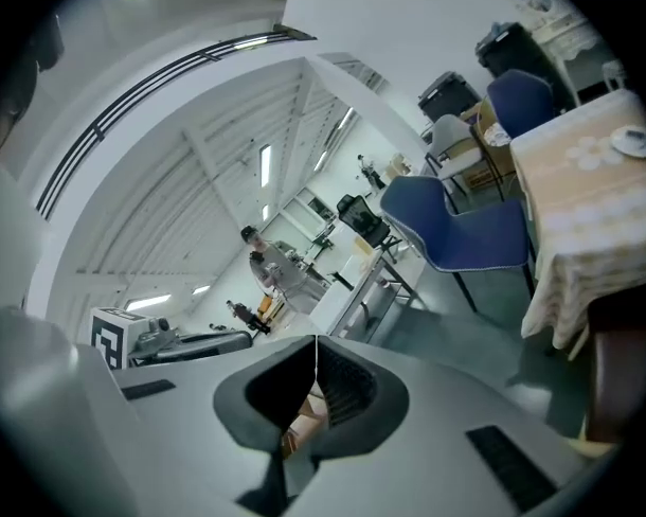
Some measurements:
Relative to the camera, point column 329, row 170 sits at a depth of 505 centimeters.
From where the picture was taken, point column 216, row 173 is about 172 centimeters away.
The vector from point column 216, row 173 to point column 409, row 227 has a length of 231 centimeters.
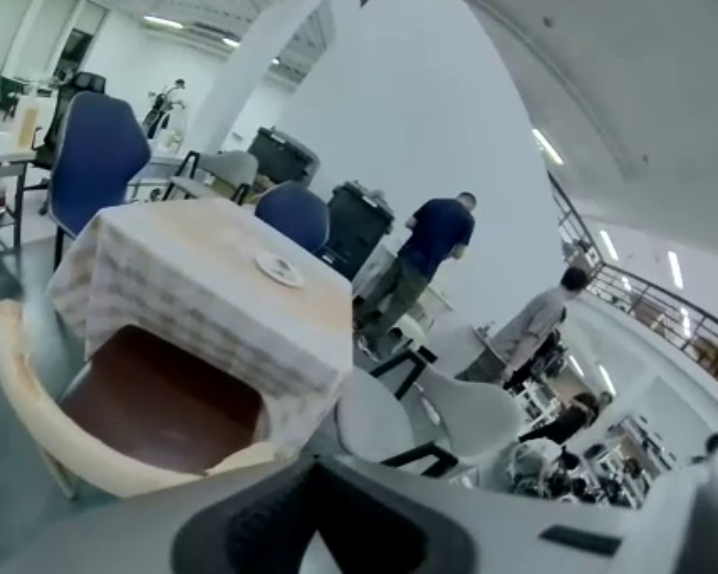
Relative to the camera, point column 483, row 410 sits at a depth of 82 centimeters.
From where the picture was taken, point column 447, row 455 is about 56 centimeters away.
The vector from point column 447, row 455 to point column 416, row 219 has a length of 187 centimeters.
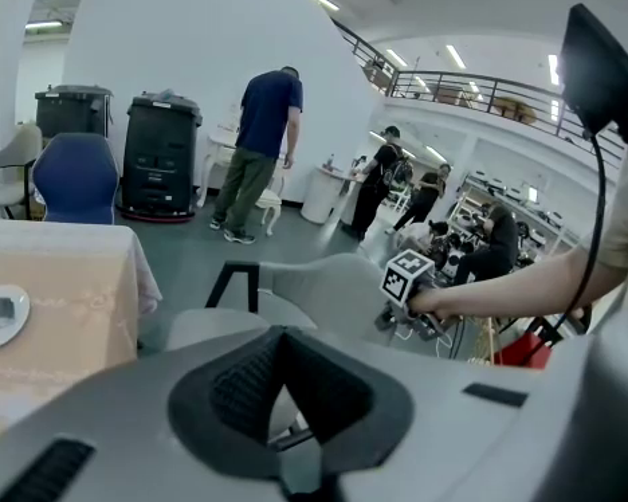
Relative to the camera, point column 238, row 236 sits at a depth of 172 centimeters.
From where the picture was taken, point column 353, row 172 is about 298 centimeters away.
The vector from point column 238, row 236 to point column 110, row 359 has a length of 157 centimeters.
